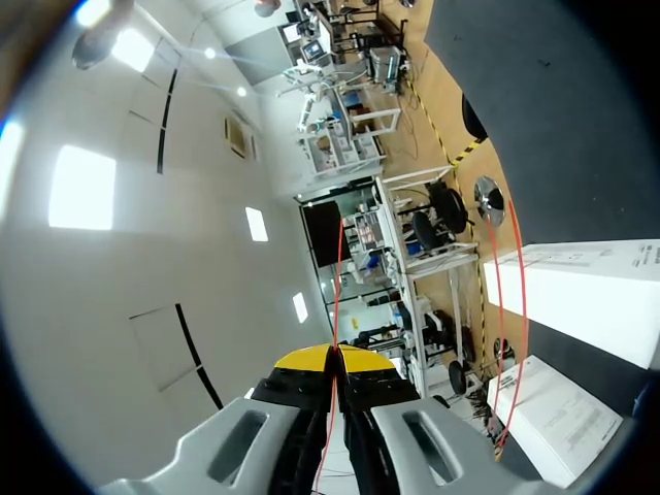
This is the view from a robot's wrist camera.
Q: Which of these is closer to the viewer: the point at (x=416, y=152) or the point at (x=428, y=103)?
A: the point at (x=428, y=103)
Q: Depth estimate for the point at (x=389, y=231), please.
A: 1.80 metres
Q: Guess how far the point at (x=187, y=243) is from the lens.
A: 1.83 metres
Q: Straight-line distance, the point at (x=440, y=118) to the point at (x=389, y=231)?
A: 1.17 metres
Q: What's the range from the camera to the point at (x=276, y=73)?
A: 4.10 metres
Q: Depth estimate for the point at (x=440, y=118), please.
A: 1.50 metres
